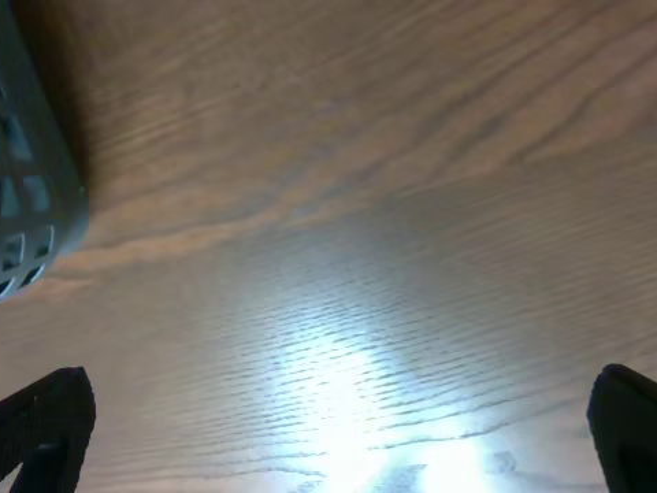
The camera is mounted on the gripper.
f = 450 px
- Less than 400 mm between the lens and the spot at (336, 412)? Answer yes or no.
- Yes
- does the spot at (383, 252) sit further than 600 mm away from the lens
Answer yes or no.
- No
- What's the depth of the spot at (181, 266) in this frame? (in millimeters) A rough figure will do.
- 306 mm, roughly.
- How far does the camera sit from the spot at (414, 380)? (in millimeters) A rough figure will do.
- It's about 290 mm away.
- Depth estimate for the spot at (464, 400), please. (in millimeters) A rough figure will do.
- Maybe 285 mm.
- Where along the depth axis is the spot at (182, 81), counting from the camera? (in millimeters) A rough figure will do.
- I'd estimate 278 mm.
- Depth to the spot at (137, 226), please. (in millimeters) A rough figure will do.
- I'd say 306 mm.
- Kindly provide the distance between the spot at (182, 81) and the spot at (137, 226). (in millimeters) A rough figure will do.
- Estimated: 101 mm.
